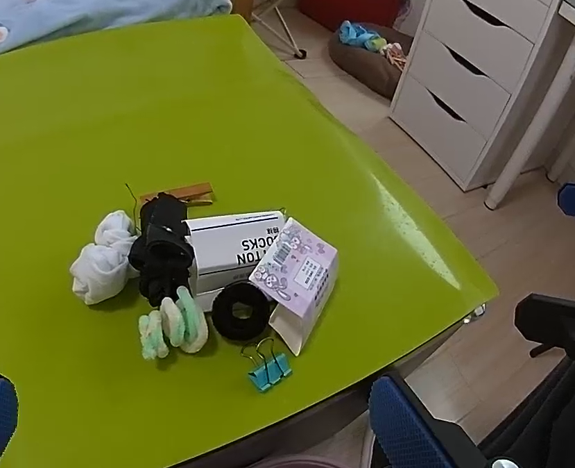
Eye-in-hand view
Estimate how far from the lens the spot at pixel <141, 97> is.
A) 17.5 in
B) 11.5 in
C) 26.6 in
A
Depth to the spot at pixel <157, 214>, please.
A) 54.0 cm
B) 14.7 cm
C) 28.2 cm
C
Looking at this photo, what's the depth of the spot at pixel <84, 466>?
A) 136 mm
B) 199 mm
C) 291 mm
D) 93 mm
B
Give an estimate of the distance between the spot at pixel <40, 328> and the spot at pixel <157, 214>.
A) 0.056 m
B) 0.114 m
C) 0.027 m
B
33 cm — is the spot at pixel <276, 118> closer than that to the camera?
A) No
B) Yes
A
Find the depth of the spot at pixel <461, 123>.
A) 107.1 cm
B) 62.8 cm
A
